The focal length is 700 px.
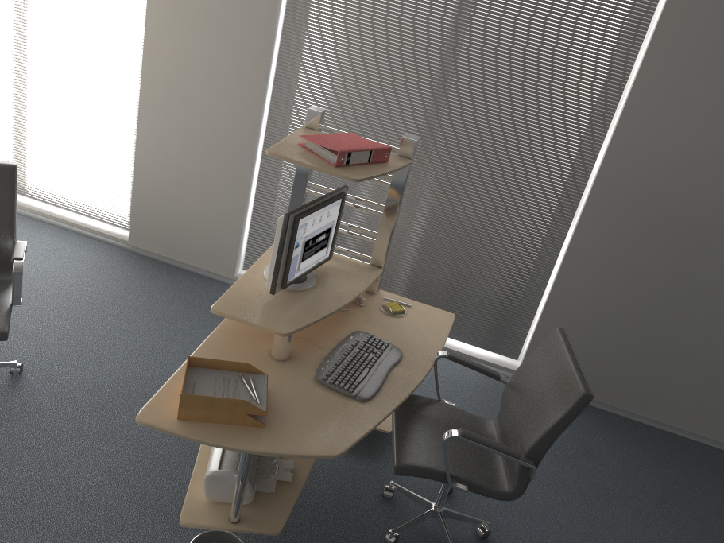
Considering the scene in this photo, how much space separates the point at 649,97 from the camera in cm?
370

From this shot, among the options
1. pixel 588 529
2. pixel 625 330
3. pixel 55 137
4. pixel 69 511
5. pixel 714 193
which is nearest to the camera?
pixel 69 511

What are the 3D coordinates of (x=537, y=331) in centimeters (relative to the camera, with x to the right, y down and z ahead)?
(110, 37, 441)

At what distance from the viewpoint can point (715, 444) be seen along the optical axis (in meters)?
4.38

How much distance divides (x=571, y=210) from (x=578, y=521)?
68.1 inches

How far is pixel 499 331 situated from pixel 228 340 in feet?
7.02

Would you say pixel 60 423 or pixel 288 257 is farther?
pixel 60 423

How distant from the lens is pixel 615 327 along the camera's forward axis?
14.0 feet

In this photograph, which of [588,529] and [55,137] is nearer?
[588,529]

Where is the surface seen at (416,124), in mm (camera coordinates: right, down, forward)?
(323, -866, 4148)

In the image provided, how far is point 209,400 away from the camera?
247 cm

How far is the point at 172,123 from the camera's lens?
448cm

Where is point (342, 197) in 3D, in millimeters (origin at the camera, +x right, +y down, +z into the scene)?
(-90, -335, 3194)

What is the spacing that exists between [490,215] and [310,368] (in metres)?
1.81

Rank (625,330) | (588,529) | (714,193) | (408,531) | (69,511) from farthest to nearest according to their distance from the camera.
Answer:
1. (625,330)
2. (714,193)
3. (588,529)
4. (408,531)
5. (69,511)

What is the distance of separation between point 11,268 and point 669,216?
3459 mm

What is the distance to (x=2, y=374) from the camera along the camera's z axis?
3572 mm

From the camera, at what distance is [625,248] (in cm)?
406

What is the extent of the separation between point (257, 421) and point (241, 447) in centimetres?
12

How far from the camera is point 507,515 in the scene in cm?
347

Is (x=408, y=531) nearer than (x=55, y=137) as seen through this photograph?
Yes

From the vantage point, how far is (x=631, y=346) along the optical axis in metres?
4.29

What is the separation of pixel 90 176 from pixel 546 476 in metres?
3.52
